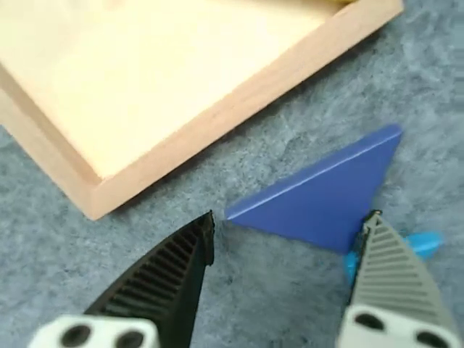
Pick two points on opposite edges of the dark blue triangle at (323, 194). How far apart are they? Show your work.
True span ≈ 3.2 cm
Opposite edges: (309, 166), (350, 245)
Apparent span = sqrt((350 - 309)^2 + (245 - 166)^2) = 89 px
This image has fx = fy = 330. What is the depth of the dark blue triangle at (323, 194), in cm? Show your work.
Depth = focal length * true span / apparent span = 330 * 3.2 / 89 = 11.9 cm
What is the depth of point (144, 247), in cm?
13.2
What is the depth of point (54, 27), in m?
0.101
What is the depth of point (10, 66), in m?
0.105
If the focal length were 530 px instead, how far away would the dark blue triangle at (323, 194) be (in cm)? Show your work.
Depth = focal length * true span / apparent span = 530 * 3.2 / 89 = 19.1 cm
